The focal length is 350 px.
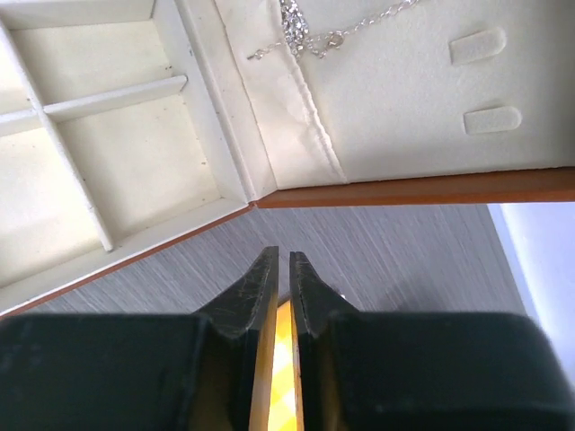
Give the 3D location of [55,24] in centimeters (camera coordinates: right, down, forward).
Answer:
(-13.7, -11.1, 20.4)

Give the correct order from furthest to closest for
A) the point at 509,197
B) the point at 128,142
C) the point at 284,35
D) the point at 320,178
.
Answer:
the point at 128,142 > the point at 320,178 > the point at 284,35 > the point at 509,197

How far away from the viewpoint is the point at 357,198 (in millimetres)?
159

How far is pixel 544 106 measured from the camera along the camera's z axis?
0.11 meters

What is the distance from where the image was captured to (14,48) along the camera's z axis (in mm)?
188

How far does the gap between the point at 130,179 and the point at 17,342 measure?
0.22m

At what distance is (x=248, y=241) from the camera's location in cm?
28.2

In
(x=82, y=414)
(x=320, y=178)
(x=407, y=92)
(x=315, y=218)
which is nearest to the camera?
(x=82, y=414)

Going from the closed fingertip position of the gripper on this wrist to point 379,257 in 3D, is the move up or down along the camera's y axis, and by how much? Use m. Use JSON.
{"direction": "down", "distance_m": 0.023}

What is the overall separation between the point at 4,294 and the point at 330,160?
0.20m

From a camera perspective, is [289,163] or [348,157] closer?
[348,157]

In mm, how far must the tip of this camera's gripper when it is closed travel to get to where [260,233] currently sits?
138

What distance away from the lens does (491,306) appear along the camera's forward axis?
17.23 inches

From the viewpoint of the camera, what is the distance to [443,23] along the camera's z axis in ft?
0.39

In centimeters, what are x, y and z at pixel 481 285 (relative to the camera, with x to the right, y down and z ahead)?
(23.2, 8.6, 42.2)

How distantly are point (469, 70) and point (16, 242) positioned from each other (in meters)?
0.25

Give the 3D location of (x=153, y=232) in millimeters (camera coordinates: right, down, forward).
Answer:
(-86, 11, 224)

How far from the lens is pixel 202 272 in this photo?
0.881ft

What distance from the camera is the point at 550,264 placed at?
1.450 ft

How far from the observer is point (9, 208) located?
0.21 metres

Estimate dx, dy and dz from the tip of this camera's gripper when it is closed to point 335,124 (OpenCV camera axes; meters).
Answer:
(0.026, -0.062, 0.022)

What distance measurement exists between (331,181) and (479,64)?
0.09 m

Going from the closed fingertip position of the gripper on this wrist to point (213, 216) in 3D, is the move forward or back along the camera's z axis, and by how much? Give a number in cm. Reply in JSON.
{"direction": "forward", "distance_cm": 6.1}

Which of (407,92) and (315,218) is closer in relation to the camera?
(407,92)

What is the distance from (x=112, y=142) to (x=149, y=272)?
0.304 ft

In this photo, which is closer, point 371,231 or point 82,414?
point 82,414

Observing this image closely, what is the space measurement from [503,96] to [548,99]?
13 mm
